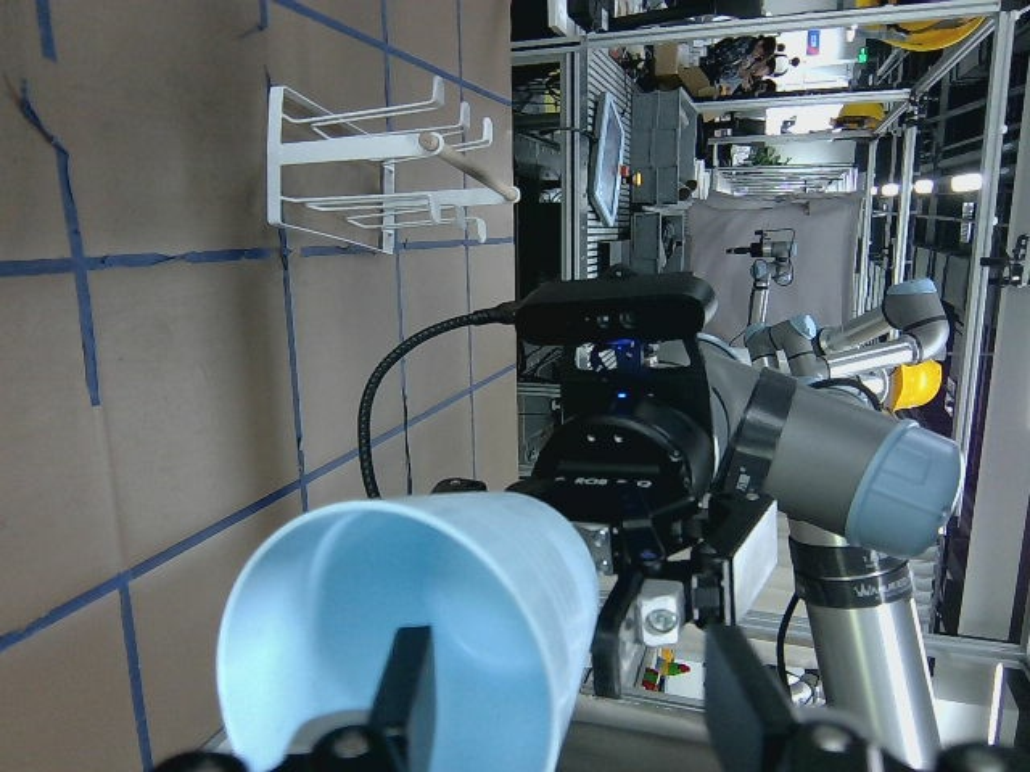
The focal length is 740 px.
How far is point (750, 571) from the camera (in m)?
0.258
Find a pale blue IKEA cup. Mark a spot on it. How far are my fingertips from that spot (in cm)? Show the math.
Where the fingertips would meet: pixel (576, 656), depth ~ 16.0 cm
Pale blue IKEA cup: pixel (523, 579), depth ~ 14.7 cm
Ahead = object depth - fingertip depth = 14.7 - 16.0 = -1.3 cm
Right of the fingertips ~ -1.1 cm
Down from the fingertips ~ -2.0 cm
Total distance = sqrt(ahead**2 + right**2 + down**2) = sqrt((-1.3)**2 + (-1.1)**2 + (-2.0)**2) = 2.6 cm
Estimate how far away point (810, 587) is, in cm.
54.0
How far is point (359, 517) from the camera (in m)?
0.172
